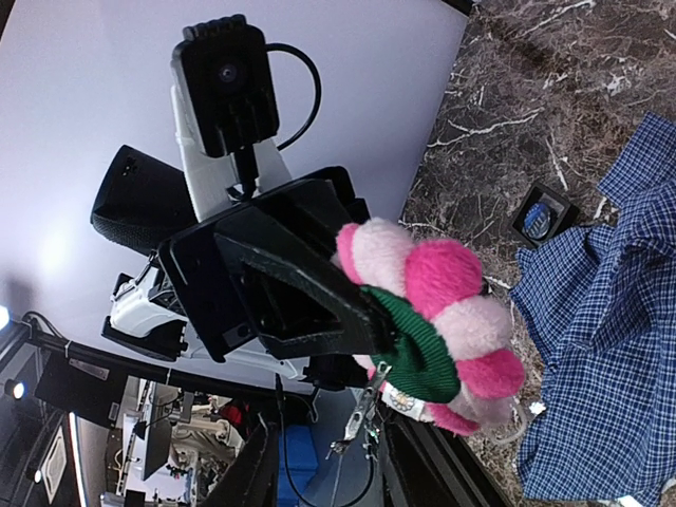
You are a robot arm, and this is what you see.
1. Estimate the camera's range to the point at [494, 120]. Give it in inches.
19.3 inches
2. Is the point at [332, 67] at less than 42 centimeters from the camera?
no
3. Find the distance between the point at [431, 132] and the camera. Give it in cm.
67.0 centimeters
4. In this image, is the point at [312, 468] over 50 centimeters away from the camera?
yes
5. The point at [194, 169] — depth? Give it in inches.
6.0 inches
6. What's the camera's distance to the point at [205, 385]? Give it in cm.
77.7 centimeters
